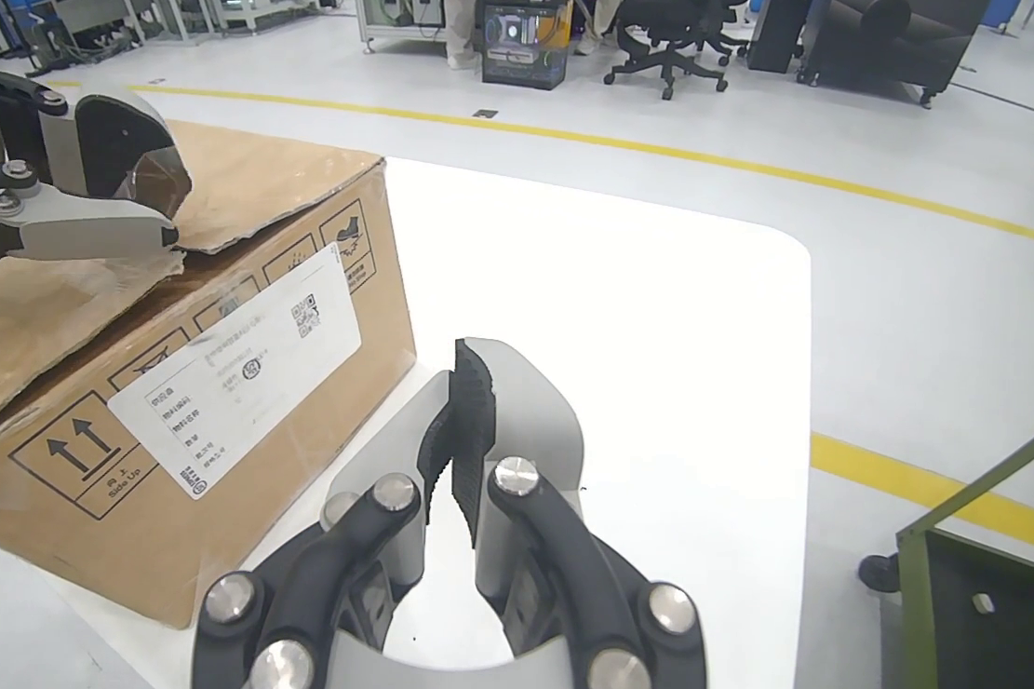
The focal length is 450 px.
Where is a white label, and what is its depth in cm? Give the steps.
Location: (210, 399)
Edges: (150, 452), (343, 273)
Size in the image = √((343 − 150)² + (452 − 273)²) = 263 px
Real size ≈ 12.8 cm
Depth = focal length × real size / size in the image = 450 × 12.8 / 263 = 21.9 cm
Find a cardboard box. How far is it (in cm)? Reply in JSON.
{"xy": [7, 361], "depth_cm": 15.4}
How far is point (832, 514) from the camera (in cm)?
87.2
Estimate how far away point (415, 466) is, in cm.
9.6
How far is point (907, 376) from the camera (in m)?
1.102
